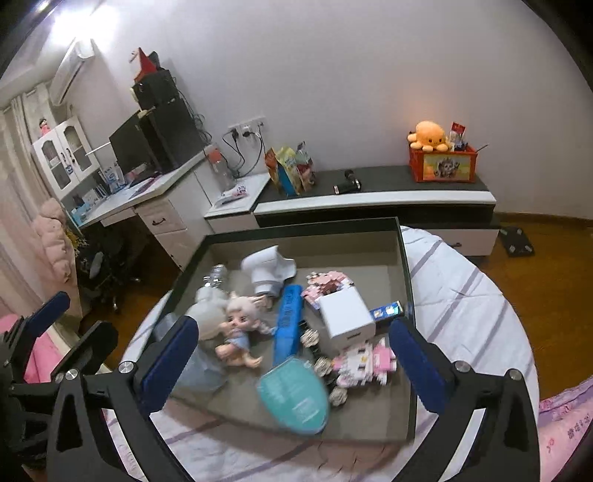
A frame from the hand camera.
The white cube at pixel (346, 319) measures 3.9 cm across.
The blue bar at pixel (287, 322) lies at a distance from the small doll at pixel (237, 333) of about 5.4 cm.
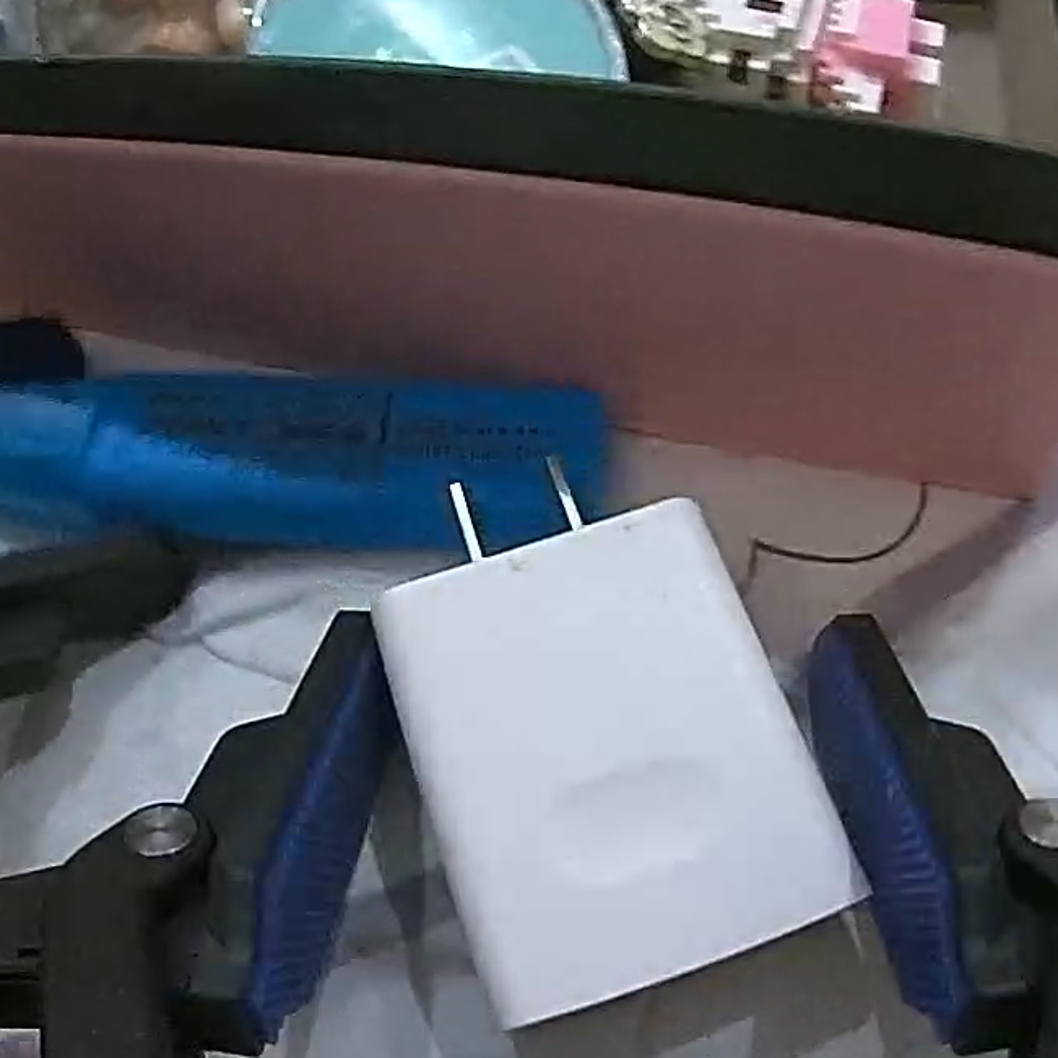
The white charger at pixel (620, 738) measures 3.7 cm across.
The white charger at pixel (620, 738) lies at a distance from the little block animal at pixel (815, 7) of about 12.6 cm.
